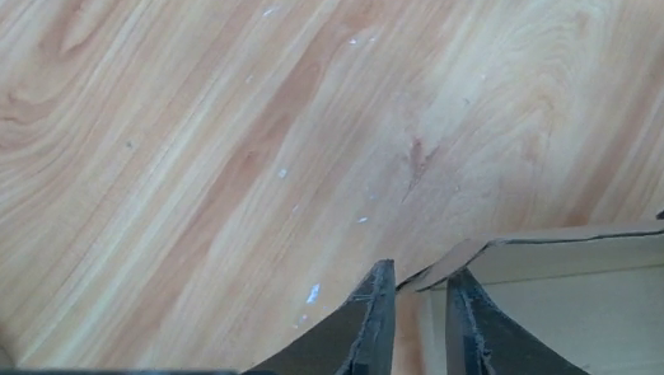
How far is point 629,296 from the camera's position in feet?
0.756

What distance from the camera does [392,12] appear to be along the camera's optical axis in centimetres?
26.0

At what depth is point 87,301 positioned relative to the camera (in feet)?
0.782

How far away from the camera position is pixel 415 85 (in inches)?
9.98

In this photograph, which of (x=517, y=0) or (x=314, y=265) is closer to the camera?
(x=314, y=265)

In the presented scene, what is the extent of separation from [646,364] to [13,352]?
265 millimetres

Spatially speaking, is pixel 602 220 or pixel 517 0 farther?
pixel 517 0

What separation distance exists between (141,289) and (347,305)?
0.152 meters

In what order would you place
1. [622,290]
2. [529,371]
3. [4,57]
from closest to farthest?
[529,371] < [622,290] < [4,57]

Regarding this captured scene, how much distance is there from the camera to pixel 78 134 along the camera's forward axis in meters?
0.251

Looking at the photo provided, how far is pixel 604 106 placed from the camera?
25.1 centimetres

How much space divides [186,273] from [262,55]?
0.331 feet

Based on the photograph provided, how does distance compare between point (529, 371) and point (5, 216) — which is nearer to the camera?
point (529, 371)

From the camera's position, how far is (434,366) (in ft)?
0.755

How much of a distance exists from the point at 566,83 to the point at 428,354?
14.4 centimetres

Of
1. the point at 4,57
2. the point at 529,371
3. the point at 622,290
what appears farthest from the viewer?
the point at 4,57

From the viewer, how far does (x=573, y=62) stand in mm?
255

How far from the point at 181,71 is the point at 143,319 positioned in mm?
107

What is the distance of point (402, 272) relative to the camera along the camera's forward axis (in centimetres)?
23.8

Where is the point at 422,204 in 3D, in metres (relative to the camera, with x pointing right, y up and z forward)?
(0.041, -0.007, 0.243)

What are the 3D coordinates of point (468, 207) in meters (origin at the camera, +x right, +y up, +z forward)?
(0.062, -0.009, 0.243)

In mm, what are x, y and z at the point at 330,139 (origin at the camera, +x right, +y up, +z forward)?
(0, 21, 249)

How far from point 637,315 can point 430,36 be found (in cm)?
16.1
